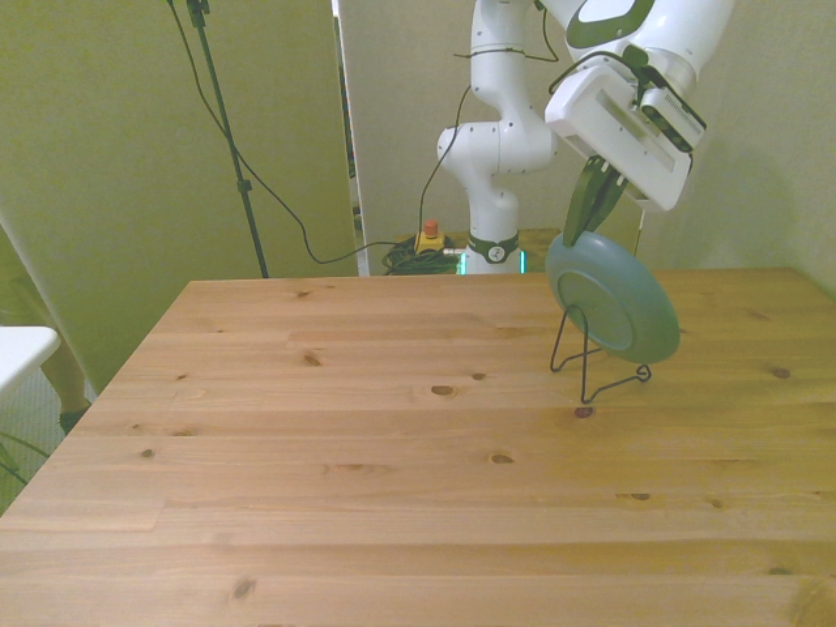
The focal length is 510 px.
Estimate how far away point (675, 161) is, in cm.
59.9
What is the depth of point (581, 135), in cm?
54.4
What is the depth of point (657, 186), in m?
0.59
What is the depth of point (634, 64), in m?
0.53
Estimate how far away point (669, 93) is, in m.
0.54
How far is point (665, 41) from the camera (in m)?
0.55
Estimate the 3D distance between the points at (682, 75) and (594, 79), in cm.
10.1
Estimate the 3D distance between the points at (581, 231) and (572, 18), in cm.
27.4
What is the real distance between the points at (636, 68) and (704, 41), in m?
0.09
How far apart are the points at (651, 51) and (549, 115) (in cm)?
13.2
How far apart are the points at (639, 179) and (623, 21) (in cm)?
17.8
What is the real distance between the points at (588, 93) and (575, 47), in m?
0.14
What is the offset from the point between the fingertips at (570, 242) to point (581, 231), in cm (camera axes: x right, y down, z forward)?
1.2, -1.1, -0.5
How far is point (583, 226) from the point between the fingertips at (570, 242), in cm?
2.2
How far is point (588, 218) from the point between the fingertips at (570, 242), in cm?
3.3
